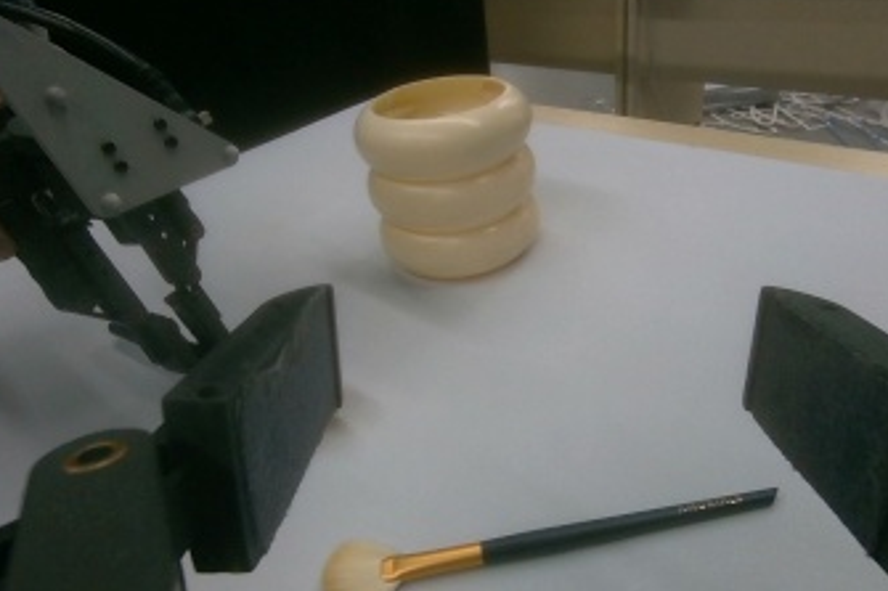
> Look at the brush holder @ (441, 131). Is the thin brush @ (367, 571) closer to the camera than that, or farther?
closer
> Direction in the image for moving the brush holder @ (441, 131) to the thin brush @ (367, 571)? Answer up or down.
down
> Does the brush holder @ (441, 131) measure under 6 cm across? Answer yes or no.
no
